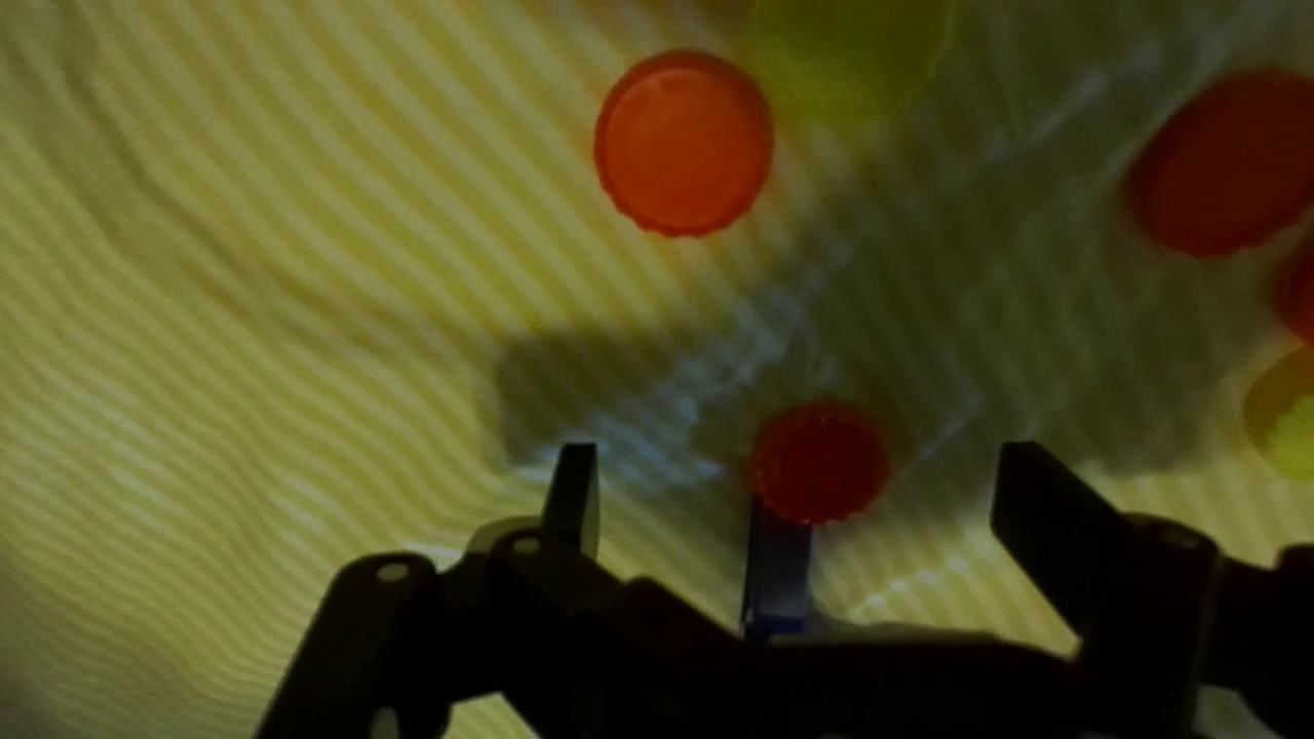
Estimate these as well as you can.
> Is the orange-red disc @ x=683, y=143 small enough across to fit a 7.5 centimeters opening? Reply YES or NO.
YES
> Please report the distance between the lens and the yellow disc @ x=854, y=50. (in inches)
4.9
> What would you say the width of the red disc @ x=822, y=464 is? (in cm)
3.2
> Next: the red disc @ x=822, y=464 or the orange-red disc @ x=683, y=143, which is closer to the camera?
orange-red disc
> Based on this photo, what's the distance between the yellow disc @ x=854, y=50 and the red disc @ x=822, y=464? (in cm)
8.8
